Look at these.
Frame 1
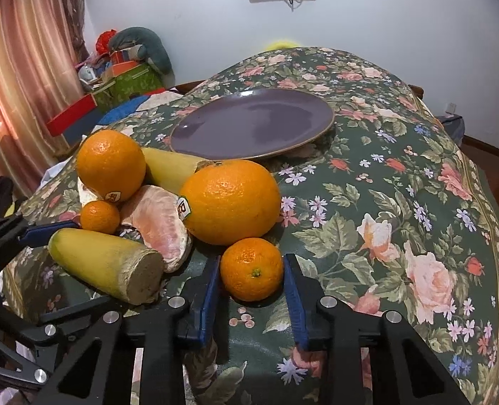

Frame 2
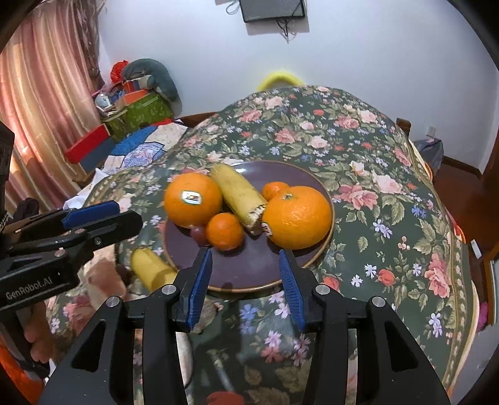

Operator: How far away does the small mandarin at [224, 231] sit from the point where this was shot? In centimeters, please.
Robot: 18.2
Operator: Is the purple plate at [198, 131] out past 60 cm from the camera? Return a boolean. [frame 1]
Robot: false
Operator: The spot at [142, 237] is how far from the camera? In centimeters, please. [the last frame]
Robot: 22.6
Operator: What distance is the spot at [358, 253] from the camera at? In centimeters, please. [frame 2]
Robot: 16.4
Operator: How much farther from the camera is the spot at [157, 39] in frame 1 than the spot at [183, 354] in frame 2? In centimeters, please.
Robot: 108.9
